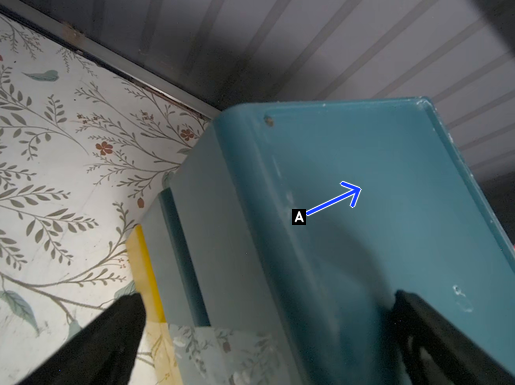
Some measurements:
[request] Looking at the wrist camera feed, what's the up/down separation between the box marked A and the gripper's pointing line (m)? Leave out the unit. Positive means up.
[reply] 0.027
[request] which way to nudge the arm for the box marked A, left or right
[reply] right
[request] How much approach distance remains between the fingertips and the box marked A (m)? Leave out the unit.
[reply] 0.030
